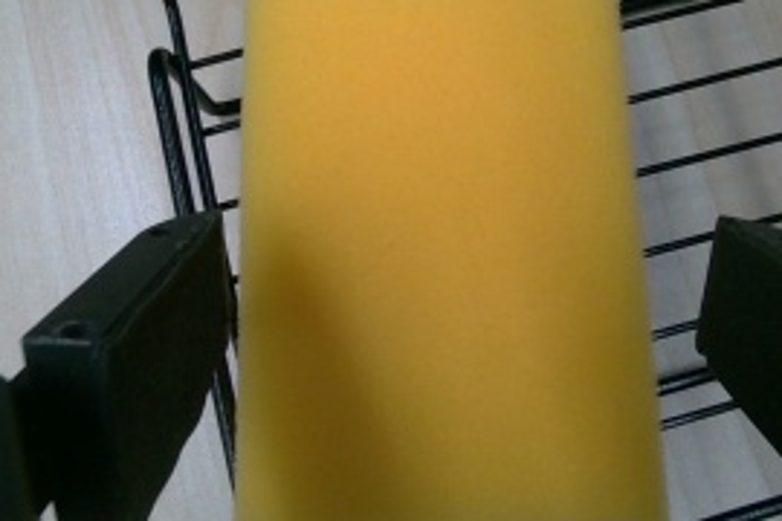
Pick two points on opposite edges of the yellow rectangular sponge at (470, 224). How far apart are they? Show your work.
Real size ~ 6.6 cm
Edges: (244, 231), (635, 219)
Size in pixels = sqrt((635 - 244)**2 + (231 - 219)**2) = 391 px
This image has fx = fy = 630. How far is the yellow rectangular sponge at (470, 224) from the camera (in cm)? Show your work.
Depth = focal length * real size / size in pixels = 630 * 6.6 / 391 = 10.6 cm
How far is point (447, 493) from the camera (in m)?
0.098
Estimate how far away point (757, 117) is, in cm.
18.2
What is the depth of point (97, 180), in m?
0.180
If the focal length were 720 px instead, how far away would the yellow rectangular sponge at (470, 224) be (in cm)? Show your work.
Depth = focal length * real size / size in pixels = 720 * 6.6 / 391 = 12.2 cm
